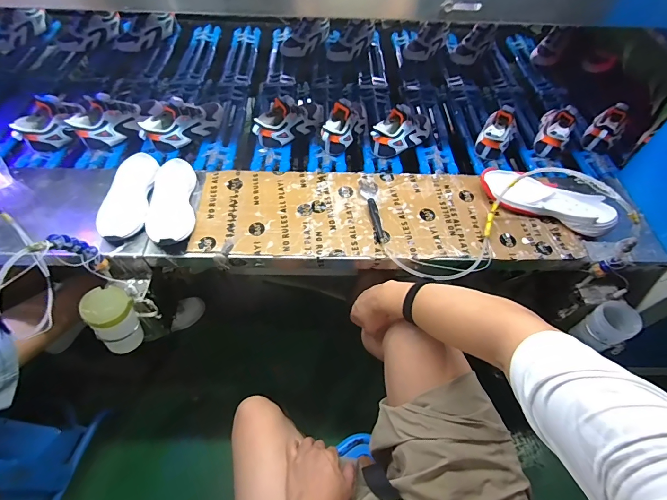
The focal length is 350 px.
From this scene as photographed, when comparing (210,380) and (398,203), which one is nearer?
(398,203)

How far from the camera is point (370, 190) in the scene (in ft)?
2.473

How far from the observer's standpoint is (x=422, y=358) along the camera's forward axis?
52.7 centimetres

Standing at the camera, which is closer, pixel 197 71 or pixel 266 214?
pixel 266 214

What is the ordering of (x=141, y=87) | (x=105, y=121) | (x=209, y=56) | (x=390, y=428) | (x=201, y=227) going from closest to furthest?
(x=390, y=428) → (x=201, y=227) → (x=105, y=121) → (x=141, y=87) → (x=209, y=56)

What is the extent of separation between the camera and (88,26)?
103.3 cm

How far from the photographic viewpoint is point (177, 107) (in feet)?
2.671

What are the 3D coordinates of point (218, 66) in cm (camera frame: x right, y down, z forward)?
(-36.0, -57.3, 110.8)

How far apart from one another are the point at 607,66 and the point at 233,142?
1.086 metres

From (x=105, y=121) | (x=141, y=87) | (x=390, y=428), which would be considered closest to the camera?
(x=390, y=428)

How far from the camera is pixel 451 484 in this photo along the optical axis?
437 mm

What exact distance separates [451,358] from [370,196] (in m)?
0.367

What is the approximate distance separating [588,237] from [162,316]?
2.869 ft

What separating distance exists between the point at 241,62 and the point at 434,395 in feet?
3.595

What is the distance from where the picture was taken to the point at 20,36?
100.8 cm

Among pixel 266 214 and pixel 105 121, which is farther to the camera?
pixel 105 121

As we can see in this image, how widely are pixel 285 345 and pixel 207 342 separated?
0.255m

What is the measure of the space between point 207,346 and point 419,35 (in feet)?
3.931

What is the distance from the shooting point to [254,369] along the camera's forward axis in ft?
3.837

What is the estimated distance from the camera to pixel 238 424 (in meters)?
0.634

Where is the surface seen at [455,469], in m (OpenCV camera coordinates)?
(0.151, 0.271, 0.437)

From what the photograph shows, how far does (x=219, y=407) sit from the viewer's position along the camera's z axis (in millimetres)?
1113

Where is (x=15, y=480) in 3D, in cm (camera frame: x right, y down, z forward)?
(-68.6, 49.9, 76.6)
